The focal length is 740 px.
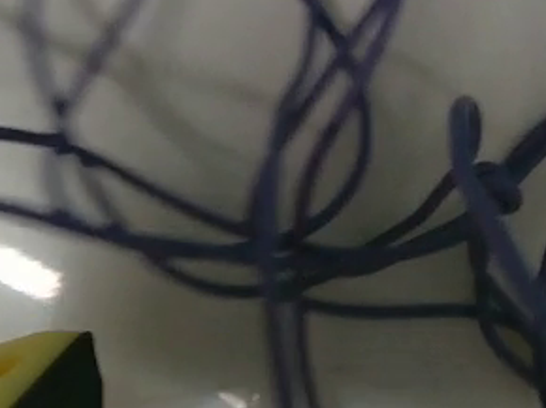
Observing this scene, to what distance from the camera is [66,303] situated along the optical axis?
11.4 cm

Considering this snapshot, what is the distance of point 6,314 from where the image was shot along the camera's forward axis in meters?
0.115

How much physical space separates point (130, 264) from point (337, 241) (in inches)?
1.21

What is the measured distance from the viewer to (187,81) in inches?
4.16

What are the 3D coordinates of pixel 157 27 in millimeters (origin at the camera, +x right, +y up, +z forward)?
(-16, 25, 104)

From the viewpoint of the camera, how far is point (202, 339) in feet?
0.375

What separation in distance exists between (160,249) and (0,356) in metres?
0.030

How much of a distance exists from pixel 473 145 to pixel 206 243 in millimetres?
41

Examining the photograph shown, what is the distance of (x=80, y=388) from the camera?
0.094m

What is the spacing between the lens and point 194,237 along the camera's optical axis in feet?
0.364

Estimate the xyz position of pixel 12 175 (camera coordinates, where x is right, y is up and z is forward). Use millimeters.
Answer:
(-38, 4, 111)

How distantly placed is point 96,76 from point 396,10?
0.144ft

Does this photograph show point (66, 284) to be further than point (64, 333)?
Yes

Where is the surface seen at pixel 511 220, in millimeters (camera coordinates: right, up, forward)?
(35, -2, 107)

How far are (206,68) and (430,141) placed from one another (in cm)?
3.4

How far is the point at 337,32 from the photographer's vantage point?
4.04 inches

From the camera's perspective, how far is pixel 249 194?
109 millimetres

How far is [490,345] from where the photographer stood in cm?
11.1
